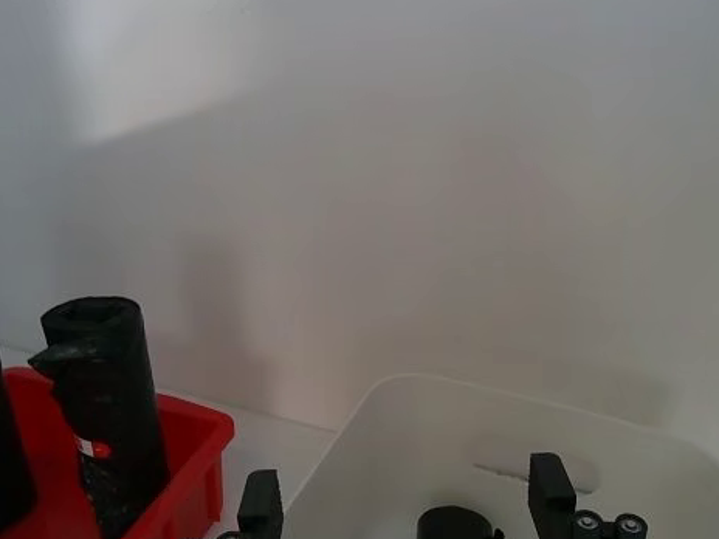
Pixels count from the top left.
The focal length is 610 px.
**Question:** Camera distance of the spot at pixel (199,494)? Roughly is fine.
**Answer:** 37 centimeters

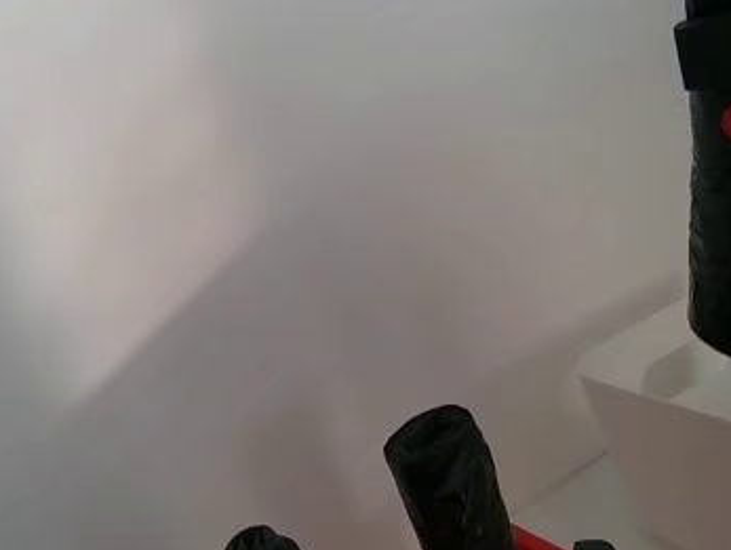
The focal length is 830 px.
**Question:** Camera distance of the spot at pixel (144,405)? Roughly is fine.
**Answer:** 47 centimeters

